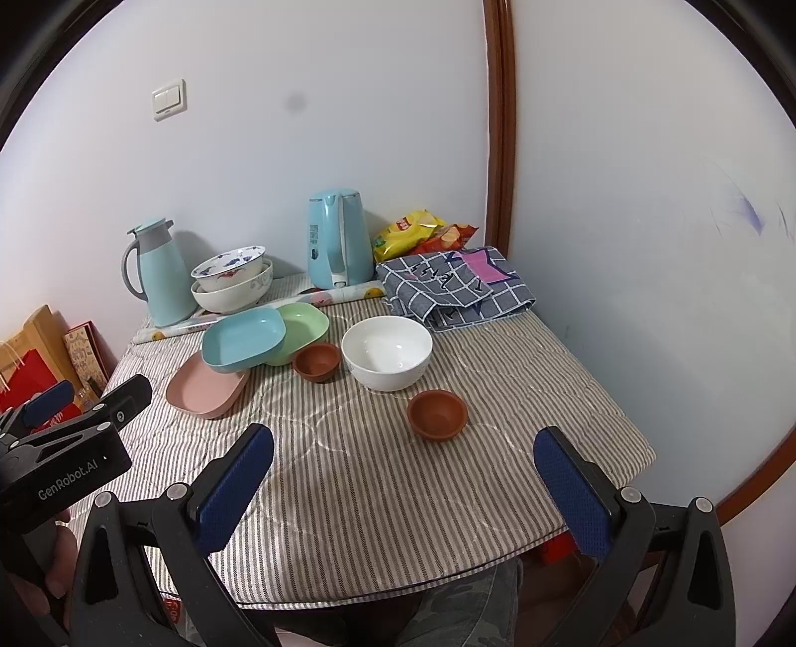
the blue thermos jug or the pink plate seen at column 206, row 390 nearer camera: The pink plate.
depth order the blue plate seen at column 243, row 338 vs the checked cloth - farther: The checked cloth.
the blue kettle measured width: 12.9 centimetres.
